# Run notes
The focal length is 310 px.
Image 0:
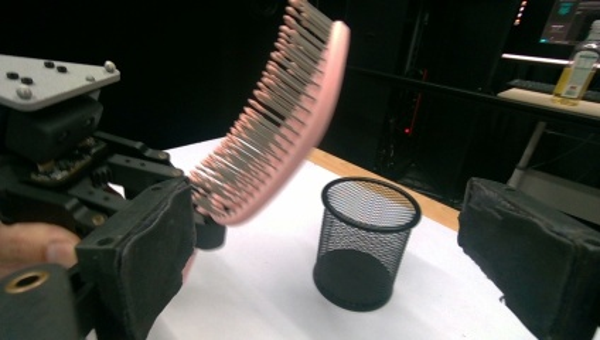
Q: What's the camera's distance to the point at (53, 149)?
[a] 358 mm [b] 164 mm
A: [b]
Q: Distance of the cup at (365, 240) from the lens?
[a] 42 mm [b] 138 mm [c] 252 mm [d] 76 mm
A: [c]
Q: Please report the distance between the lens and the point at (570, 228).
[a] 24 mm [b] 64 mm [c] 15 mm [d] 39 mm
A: [b]
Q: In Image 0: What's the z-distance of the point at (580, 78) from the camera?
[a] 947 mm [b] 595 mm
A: [a]
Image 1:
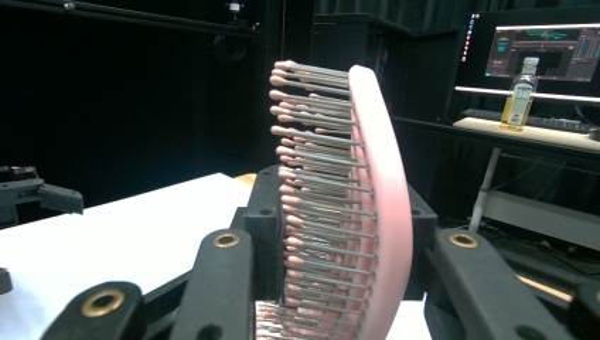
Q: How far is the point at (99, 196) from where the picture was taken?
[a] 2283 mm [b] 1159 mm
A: [b]
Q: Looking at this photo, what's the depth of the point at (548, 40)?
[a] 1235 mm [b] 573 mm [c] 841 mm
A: [a]
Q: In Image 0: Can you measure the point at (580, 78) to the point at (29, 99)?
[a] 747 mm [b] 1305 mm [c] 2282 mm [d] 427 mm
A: [b]
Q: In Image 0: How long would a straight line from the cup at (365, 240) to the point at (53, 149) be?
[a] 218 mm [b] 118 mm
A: [a]
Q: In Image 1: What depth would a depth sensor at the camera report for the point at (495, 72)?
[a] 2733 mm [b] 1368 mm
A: [b]
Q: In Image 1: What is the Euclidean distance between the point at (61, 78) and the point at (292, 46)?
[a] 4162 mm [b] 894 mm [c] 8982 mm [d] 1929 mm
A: [b]
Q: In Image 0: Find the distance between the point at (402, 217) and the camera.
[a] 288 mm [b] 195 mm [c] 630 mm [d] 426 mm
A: [a]
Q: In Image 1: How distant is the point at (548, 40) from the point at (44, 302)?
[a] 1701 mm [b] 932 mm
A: [a]
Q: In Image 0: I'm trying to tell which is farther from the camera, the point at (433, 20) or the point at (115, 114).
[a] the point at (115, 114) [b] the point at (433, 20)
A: [b]
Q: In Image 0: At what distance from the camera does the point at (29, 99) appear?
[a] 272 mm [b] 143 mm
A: [b]
